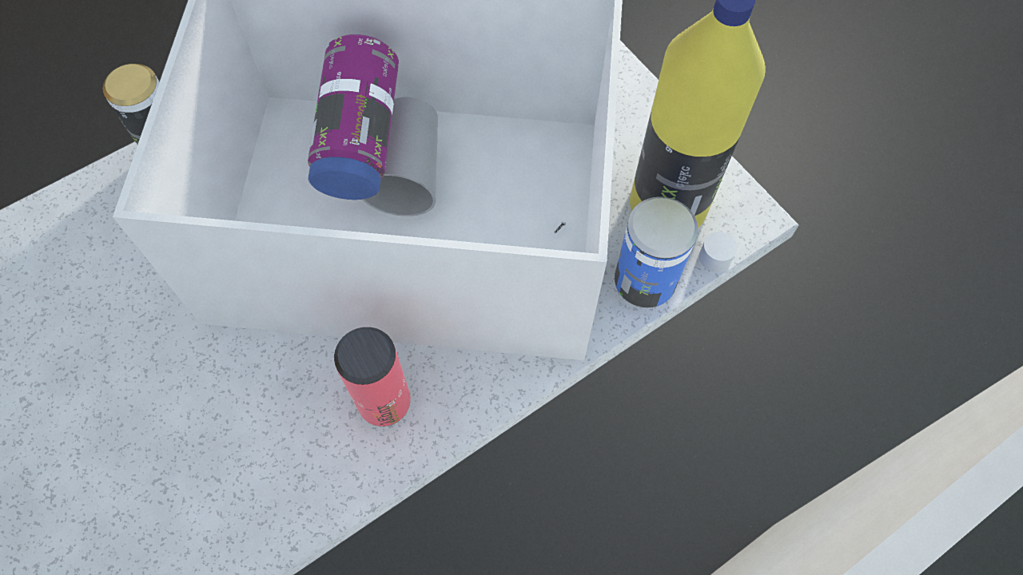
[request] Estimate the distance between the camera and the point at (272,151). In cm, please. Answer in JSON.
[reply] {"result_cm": 97.9}
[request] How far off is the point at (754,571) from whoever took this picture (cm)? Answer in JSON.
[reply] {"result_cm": 80.5}
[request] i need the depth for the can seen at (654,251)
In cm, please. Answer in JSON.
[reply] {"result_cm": 79.1}
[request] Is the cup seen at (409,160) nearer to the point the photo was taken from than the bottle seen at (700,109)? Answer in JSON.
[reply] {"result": false}
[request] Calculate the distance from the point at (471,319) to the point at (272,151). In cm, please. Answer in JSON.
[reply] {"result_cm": 34.7}
